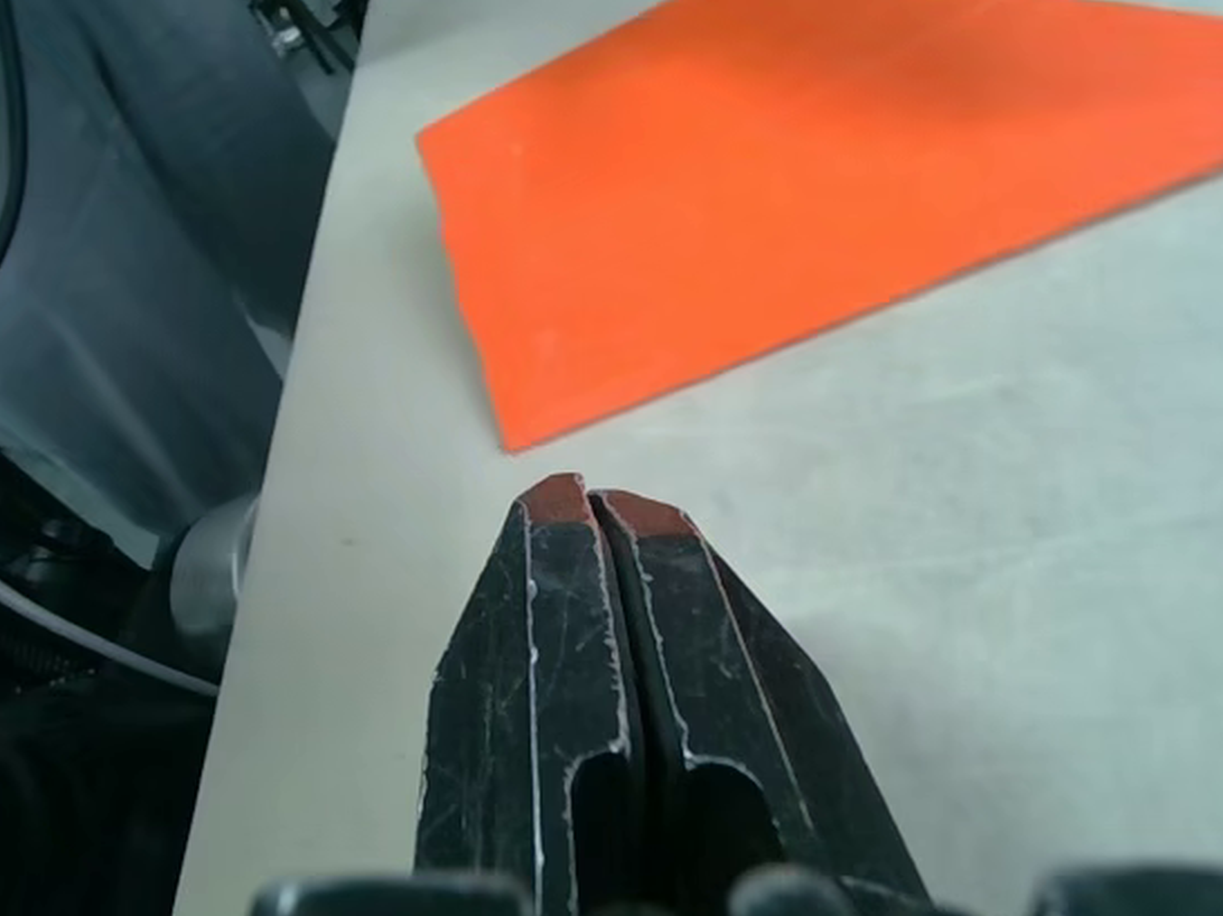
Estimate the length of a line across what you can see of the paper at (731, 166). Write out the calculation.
Actual span ≈ 12.9 cm
Opposite edges: (456, 277), (1131, 5)
Span in the image = sqrt((1131 - 456)^2 + (277 - 5)^2) = 728 px
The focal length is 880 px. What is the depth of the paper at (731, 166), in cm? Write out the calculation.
Depth = focal length * actual span / span in the image = 880 * 12.9 / 728 = 15.6 cm
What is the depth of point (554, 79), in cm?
21.0
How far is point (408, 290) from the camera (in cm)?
19.4
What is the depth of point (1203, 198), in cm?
12.2
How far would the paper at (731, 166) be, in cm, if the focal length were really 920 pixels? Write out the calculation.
Depth = focal length * actual span / span in the image = 920 * 12.9 / 728 = 16.3 cm
